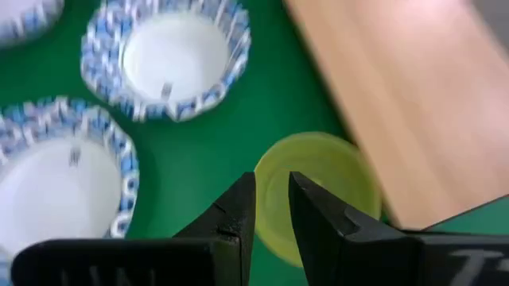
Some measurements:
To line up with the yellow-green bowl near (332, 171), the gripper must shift right.
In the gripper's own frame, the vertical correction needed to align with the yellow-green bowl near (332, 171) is 0.066 m down.
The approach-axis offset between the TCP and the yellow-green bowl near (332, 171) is 0.148 m.
